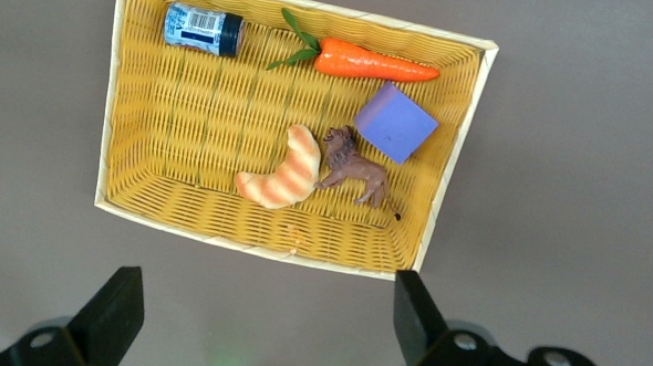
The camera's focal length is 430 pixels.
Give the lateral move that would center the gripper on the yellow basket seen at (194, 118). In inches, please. 4.6 in to the left
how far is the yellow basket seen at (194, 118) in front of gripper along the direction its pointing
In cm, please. around 36.5 cm
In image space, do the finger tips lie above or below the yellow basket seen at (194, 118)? below
